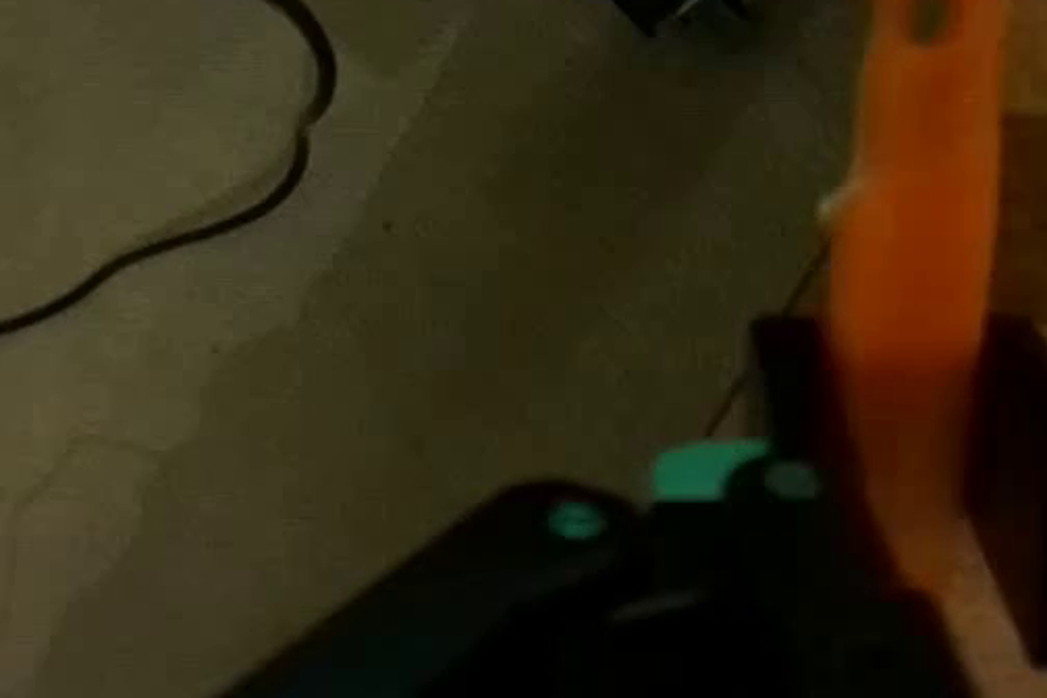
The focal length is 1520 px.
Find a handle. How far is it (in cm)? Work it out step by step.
Position in the image: (923, 127)
Edge pixels: (830, 235), (995, 251)
Size in the image = sqrt((995 - 830)**2 + (251 - 235)**2) = 166 px
Real size ~ 1.6 cm
Distance from the camera = focal length * real size / size in the image = 1520 * 1.6 / 166 = 14.7 cm
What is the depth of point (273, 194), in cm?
107.5
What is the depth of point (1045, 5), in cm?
22.7
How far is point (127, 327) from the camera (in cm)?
110.6
